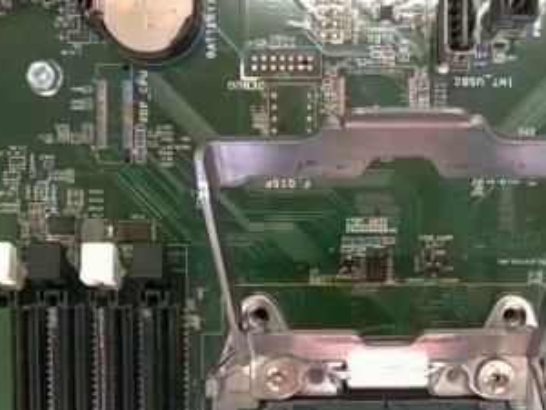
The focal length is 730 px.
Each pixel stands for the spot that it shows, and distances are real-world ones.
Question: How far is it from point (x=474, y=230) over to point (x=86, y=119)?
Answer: 88 millimeters

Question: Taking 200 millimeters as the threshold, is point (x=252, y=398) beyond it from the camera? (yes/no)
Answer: no

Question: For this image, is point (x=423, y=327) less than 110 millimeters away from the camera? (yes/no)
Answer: no

